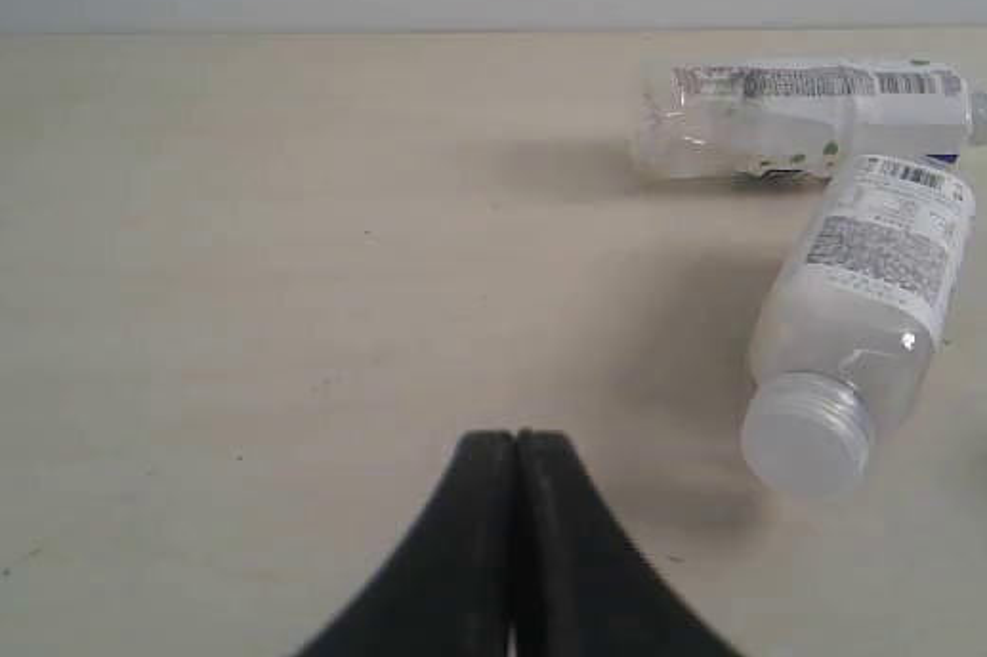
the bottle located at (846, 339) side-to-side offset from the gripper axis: Right 4.5 inches.
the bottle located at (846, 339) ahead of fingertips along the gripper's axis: 7.7 inches.
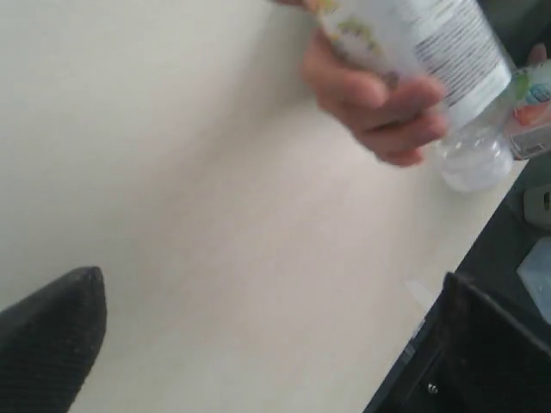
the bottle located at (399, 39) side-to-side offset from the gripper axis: Right 2.3 inches.
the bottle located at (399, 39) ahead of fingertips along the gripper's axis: 4.6 inches.
